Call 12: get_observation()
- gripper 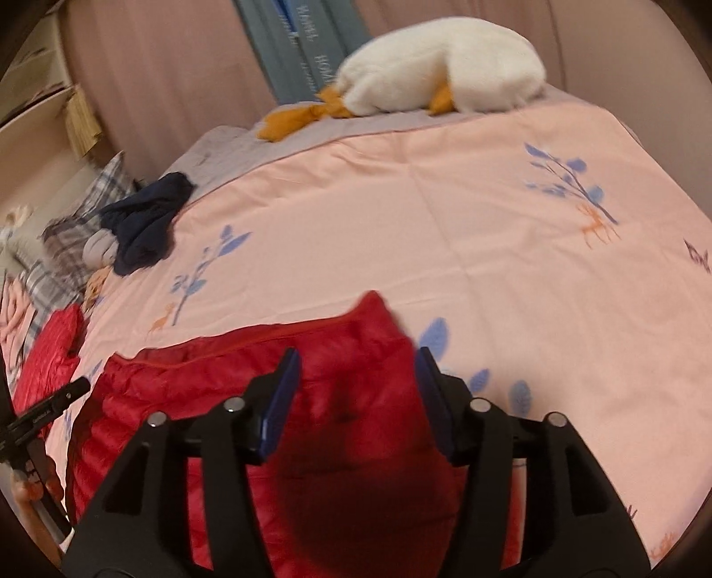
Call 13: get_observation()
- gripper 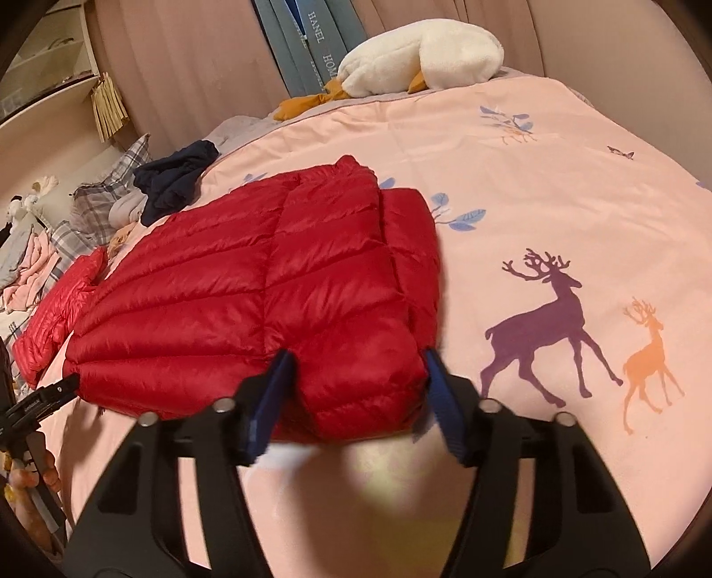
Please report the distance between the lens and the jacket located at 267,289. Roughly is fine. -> 0.14 m.
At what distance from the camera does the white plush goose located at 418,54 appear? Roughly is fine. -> 0.49 m.
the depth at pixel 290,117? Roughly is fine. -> 0.81 m.
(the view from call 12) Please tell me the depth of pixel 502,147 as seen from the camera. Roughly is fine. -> 0.38 m.
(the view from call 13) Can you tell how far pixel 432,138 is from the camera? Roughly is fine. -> 0.40 m.
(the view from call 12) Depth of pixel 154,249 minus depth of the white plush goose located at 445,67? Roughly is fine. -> 0.11 m.
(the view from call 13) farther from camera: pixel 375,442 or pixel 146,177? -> Pixel 146,177.
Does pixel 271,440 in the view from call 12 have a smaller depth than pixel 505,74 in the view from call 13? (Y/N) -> Y.
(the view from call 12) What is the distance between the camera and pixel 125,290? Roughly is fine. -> 0.50 m.
